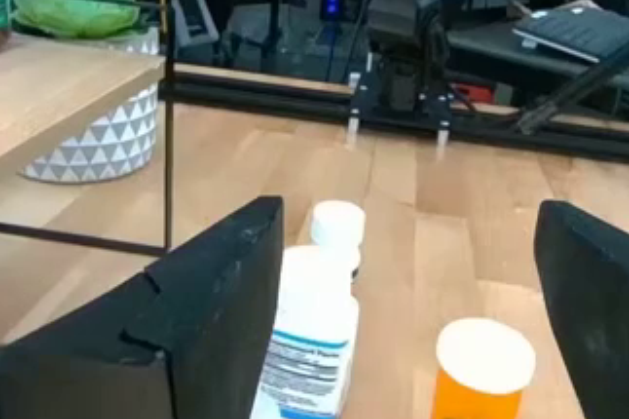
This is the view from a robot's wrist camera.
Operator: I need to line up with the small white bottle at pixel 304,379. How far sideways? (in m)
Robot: 0.036 m to the left
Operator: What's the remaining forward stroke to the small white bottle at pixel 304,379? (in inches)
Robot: 6.0 in
